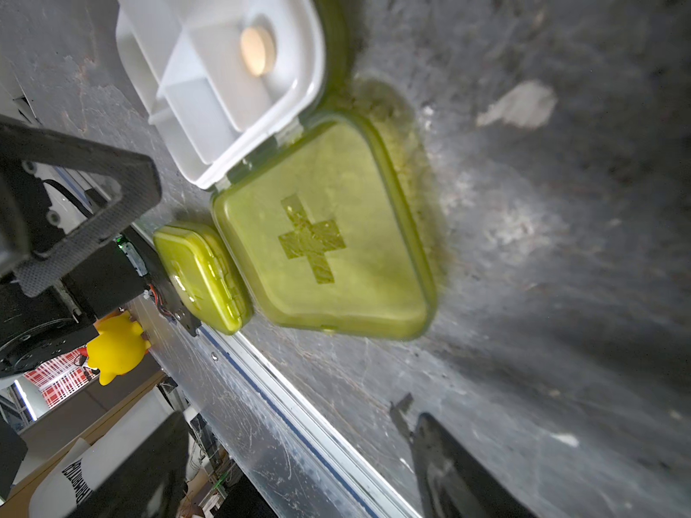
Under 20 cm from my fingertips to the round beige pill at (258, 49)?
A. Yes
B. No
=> A
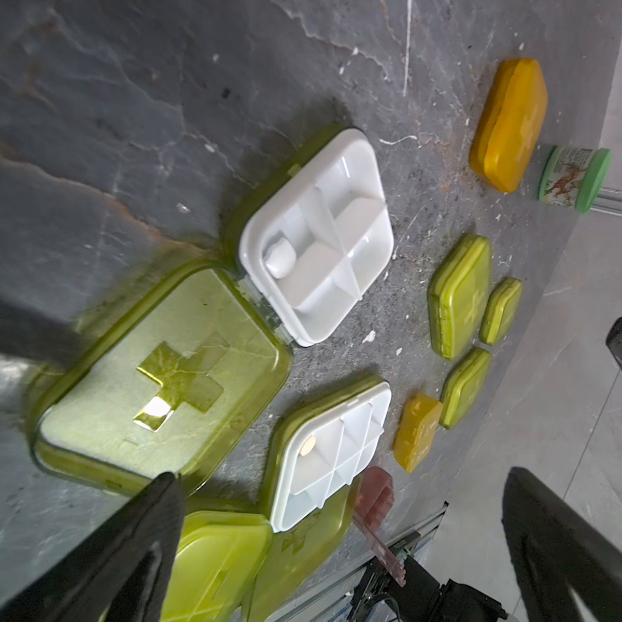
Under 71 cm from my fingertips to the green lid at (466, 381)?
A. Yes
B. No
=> A
